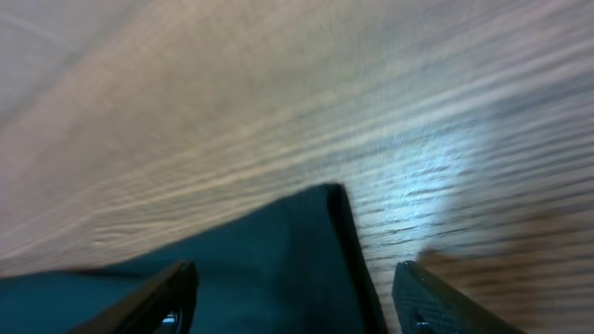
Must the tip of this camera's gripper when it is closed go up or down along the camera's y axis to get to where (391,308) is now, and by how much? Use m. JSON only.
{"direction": "down", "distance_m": 0.022}

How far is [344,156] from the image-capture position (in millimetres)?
138

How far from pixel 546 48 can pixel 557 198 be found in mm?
53

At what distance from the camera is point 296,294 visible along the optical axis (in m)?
0.141

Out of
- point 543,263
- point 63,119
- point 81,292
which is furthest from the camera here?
point 63,119

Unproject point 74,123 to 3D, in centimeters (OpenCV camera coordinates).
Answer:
(-19.0, -3.6, 25.8)

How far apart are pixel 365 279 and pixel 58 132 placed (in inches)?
11.59

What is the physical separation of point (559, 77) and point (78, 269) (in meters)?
0.307

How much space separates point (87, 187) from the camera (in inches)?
9.31

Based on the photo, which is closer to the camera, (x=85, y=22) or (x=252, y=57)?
(x=252, y=57)

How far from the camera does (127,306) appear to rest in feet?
0.206

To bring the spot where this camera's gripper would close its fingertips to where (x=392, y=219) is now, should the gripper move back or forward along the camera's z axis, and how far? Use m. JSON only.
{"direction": "forward", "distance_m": 0.030}

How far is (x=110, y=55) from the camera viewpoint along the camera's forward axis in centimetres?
24.4

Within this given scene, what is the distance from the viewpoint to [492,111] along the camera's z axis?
0.112 meters

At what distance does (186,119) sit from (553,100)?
0.597 feet

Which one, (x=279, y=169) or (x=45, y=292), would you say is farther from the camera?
(x=45, y=292)

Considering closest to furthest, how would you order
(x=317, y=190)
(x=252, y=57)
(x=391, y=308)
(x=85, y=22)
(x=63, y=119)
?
(x=391, y=308) < (x=317, y=190) < (x=252, y=57) < (x=85, y=22) < (x=63, y=119)

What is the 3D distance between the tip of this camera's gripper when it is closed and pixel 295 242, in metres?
0.048

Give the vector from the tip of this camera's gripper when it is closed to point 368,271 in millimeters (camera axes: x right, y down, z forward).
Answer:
(31, 9, 31)

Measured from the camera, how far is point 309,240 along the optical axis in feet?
0.458

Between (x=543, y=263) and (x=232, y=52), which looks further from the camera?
(x=232, y=52)

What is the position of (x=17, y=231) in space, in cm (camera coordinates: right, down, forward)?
(-26.4, 6.3, 28.4)

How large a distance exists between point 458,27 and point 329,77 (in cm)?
5.8

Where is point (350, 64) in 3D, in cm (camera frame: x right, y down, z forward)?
(2.6, -4.8, 14.2)

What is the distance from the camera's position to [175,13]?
210 millimetres

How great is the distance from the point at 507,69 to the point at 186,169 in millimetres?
169

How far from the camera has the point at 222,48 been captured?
0.184 meters
